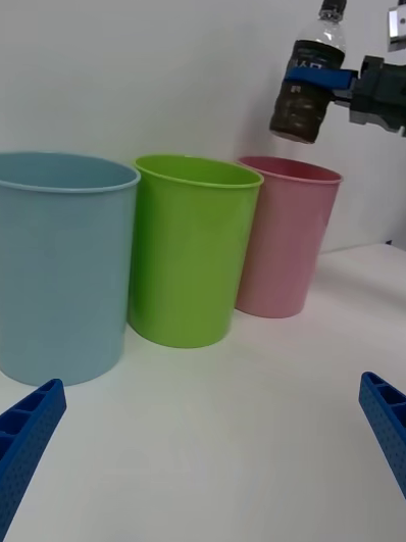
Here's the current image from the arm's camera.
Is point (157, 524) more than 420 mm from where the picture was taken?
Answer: no
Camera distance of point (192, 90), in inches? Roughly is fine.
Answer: 22 in
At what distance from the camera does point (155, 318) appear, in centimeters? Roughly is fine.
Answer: 49 cm
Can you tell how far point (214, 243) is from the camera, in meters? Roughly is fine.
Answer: 0.45 m
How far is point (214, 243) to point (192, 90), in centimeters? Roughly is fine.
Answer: 25 cm
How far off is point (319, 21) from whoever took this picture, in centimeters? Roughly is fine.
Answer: 47 cm
